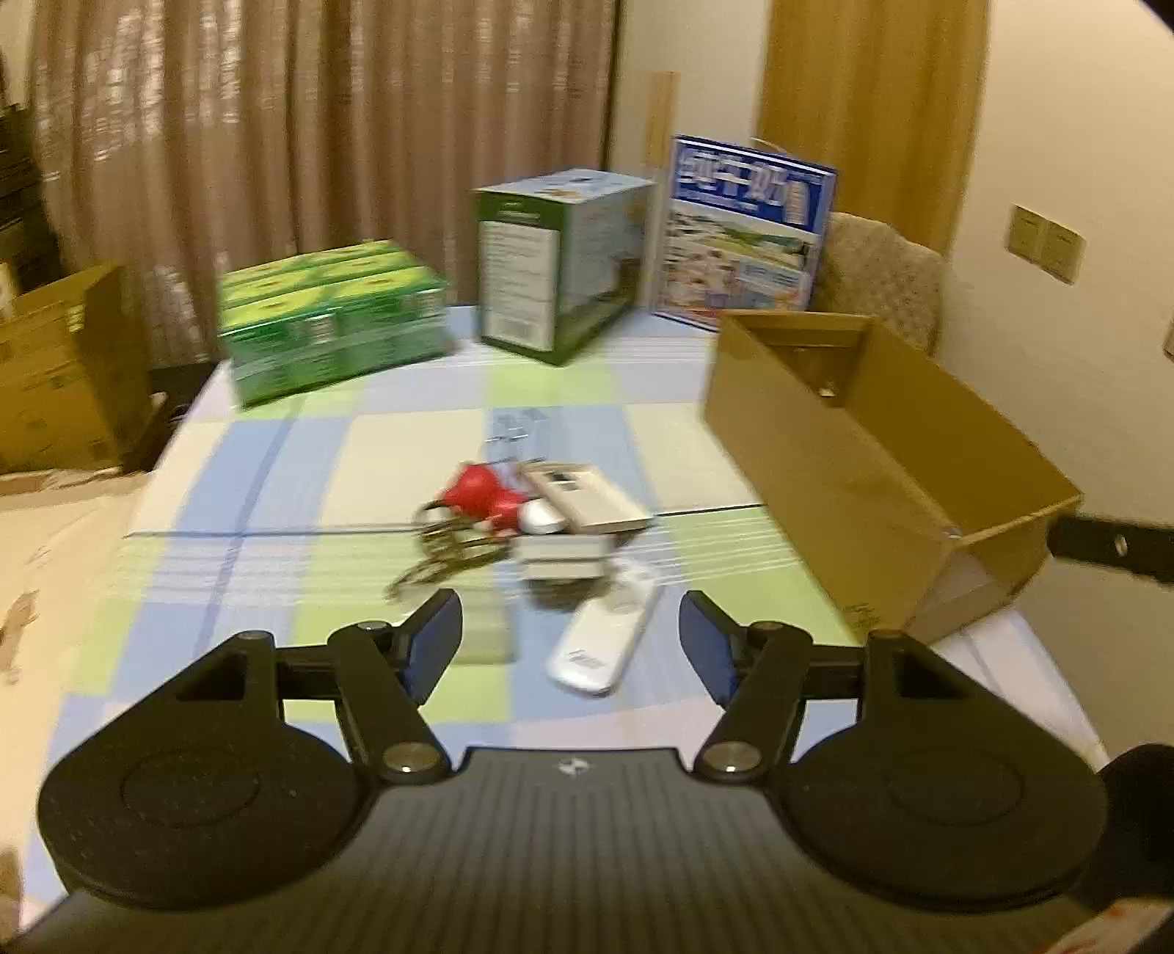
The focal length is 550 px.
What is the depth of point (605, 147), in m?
1.359
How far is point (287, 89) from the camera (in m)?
1.045
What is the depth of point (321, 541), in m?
0.405
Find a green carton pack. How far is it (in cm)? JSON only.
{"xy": [331, 323], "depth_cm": 54.2}
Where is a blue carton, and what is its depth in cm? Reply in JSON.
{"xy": [742, 235], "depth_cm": 67.3}
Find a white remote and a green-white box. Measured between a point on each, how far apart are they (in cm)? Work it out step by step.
White remote: pixel (606, 641), depth ≈ 34.2 cm
Green-white box: pixel (558, 265), depth ≈ 57.4 cm
Difference across the image ≈ 33.6 cm
Depth difference = 57.4 - 34.2 = 23.2 cm
Distance = √(difference across the image² + depth difference²) = √(33.6² + 23.2²) = 40.8 cm
